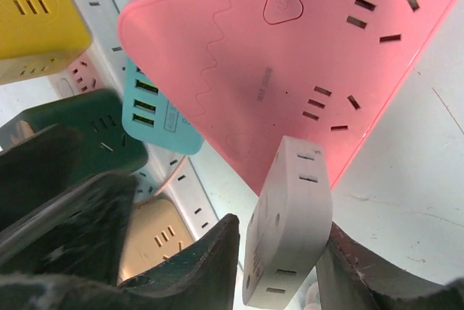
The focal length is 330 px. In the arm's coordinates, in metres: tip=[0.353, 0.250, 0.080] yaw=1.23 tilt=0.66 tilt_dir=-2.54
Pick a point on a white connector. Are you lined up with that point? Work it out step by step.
White connector: at (291, 221)
Where the gripper would land, going straight down: (276, 221)
Offset right in the picture ≈ 0.024 m
Offset up in the picture ≈ 0.028 m
Picture right, in the arm's axes = (cos(yaw), sin(yaw)) = (cos(1.23), sin(1.23)) = (0.334, 0.942)
Picture up, in the arm's axes = (-sin(yaw), cos(yaw)) = (-0.942, 0.334)
Move = offset right * picture right + offset up * picture up = 0.024 * (0.334, 0.942) + 0.028 * (-0.942, 0.334) = (-0.018, 0.032) m
Goal = tip + move = (0.353, 0.250) + (-0.018, 0.032) = (0.335, 0.282) m
Distance to move = sqrt((-0.018)^2 + 0.032^2) = 0.037 m
Lined up (within 0.02 m)? 0.037 >= 0.02, so no
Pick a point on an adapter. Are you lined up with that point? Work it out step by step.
Adapter: at (87, 112)
Where the gripper would land, going straight down: (276, 221)
Offset right in the picture ≈ -0.133 m
Offset up in the picture ≈ 0.029 m
Picture right, in the arm's axes = (cos(yaw), sin(yaw)) = (cos(1.23), sin(1.23)) = (0.334, 0.942)
Picture up, in the arm's axes = (-sin(yaw), cos(yaw)) = (-0.942, 0.334)
Move = offset right * picture right + offset up * picture up = -0.133 * (0.334, 0.942) + 0.029 * (-0.942, 0.334) = (-0.072, -0.116) m
Goal = tip + move = (0.353, 0.250) + (-0.072, -0.116) = (0.281, 0.134) m
Distance to move = sqrt((-0.072)^2 + (-0.116)^2) = 0.137 m
Lined up (within 0.02 m)? 0.137 >= 0.02, so no
